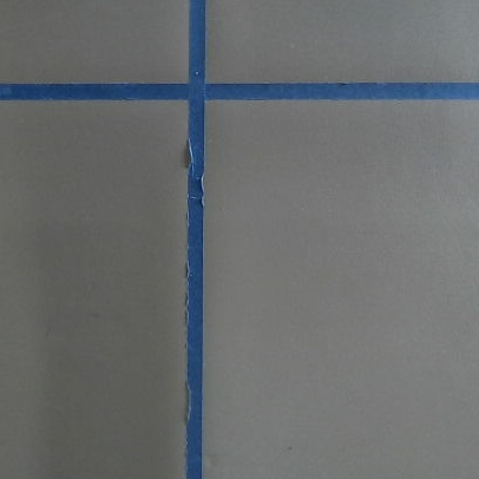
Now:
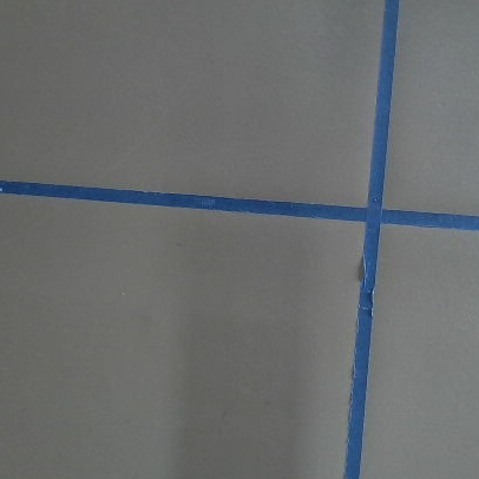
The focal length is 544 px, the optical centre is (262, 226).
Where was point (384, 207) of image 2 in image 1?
[207, 81]
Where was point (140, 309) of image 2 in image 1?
out of view
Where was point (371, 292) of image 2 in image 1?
[200, 178]
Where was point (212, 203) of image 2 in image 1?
[9, 92]
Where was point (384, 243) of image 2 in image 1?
[210, 122]
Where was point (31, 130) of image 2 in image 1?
out of view
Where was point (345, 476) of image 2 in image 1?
[187, 382]
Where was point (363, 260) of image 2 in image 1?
[189, 143]
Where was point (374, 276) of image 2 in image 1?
[202, 161]
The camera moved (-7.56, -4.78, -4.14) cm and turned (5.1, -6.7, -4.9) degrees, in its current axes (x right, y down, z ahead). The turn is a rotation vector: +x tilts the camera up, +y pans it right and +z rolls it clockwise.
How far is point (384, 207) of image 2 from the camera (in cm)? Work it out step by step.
In image 1: (207, 81)
Lens distortion: small
With the camera's turn undone = (207, 81) rotated by (-5.1, 6.7, 4.9) degrees = (281, 131)
Disparity in x = 281 - 384 = -103 px
Pixels from centre = 281 - 262 = 19 px
Depth = (focal length * move right - pixels from centre * move ahead) / disparity = (544 * (-7.56) - 19 * (-4.14)) / (-103) = (-4112.64 - (-78.66)) / (-103) = -4033.98 / (-103) = 39.2 cm
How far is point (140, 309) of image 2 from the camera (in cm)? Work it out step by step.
In image 1: out of view, so can't triangulate
Estimated depth ≈ 41.1 cm
